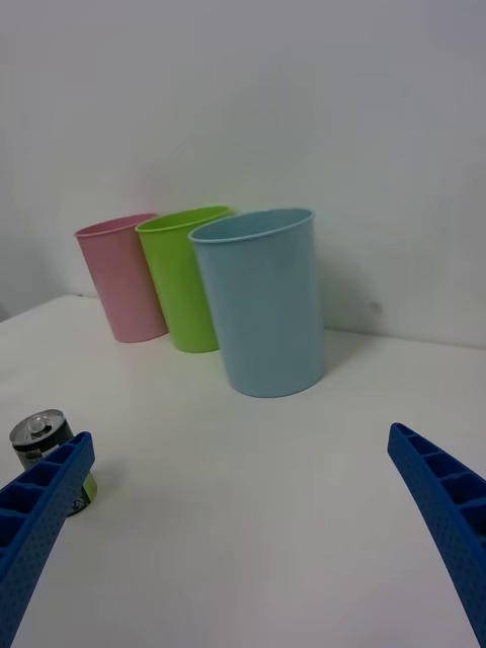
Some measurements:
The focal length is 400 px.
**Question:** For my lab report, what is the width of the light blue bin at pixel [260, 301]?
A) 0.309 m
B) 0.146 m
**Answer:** B

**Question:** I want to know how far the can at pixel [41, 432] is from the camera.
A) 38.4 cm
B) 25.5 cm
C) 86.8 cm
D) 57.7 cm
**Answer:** A

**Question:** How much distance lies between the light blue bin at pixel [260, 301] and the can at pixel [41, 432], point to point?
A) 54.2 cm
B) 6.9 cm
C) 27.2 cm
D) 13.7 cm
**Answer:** C

